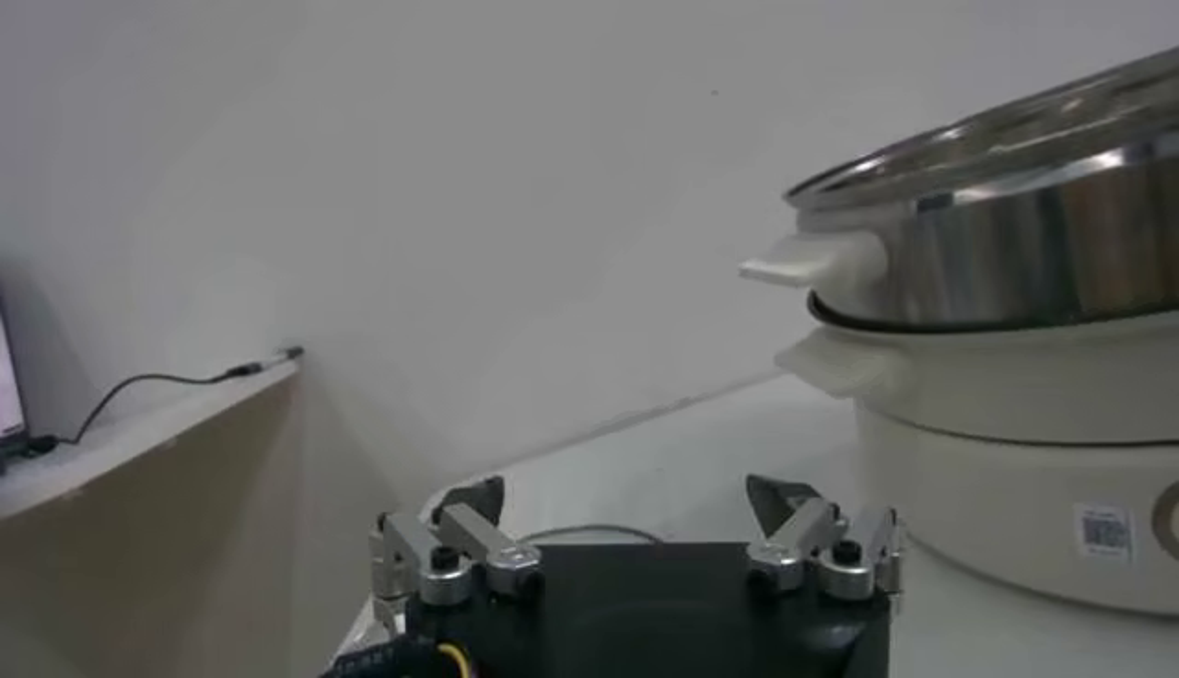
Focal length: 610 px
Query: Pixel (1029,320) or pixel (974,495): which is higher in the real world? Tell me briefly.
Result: It's pixel (1029,320).
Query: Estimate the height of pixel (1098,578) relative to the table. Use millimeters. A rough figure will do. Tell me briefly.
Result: Its height is 30 mm.
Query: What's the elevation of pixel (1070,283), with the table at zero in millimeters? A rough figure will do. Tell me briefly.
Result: It's 163 mm up.
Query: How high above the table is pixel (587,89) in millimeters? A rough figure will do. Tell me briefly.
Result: It's 368 mm up.
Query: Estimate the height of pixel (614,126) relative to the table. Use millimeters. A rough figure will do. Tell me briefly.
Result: Its height is 324 mm.
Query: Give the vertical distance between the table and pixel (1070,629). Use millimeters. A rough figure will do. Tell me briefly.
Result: Its height is 0 mm.
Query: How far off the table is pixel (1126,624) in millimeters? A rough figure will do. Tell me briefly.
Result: It's 0 mm up.
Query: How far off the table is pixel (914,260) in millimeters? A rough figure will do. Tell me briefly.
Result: It's 180 mm up.
